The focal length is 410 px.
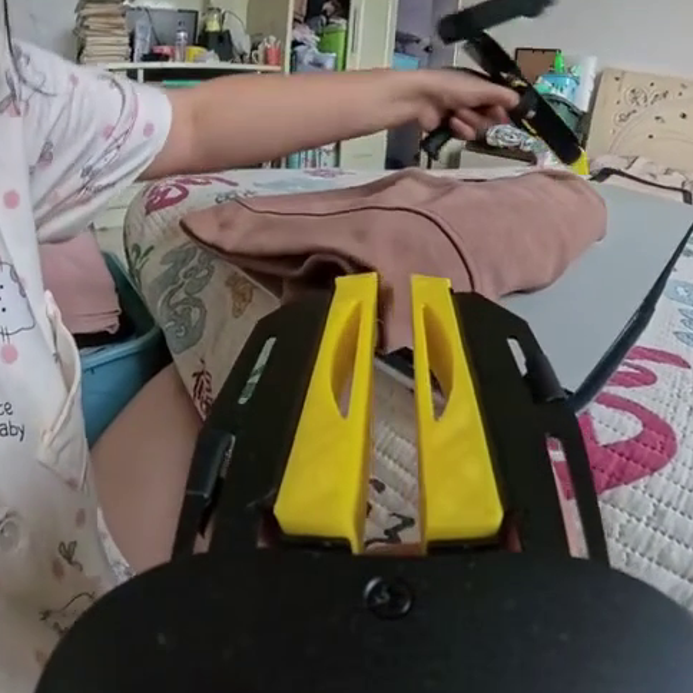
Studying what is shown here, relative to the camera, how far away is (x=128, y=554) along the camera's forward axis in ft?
1.545

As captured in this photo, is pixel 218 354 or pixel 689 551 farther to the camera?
pixel 218 354

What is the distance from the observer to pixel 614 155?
2.142m

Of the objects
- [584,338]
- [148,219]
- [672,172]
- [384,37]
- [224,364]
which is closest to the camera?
[584,338]

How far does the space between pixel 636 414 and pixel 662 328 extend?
0.556 feet

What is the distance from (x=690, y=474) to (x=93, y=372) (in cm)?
91.6

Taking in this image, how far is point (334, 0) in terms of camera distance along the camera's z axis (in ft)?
8.360

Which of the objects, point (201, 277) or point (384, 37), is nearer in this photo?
point (201, 277)

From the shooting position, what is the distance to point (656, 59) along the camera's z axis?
1751 millimetres

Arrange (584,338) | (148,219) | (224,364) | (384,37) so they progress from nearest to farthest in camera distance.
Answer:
(584,338), (224,364), (148,219), (384,37)

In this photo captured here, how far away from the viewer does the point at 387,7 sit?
259.3cm

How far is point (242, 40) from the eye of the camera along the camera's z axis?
98.62 inches

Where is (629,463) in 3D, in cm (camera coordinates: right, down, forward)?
(17.3, 7.9, 21.3)

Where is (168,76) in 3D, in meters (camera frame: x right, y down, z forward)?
(-1.245, -1.720, 2.197)

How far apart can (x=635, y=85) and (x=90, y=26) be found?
3544 mm

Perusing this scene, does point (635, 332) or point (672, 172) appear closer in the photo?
point (635, 332)

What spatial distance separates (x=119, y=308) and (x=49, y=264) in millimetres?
245

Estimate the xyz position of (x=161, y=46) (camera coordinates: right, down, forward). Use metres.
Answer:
(-1.326, -1.938, 2.128)

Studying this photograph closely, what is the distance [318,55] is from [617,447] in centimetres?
332.0

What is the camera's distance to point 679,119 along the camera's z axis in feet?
5.766

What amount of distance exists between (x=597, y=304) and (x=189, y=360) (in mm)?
521

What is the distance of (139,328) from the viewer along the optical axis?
2.704 ft

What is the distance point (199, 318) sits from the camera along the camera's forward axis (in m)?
0.553
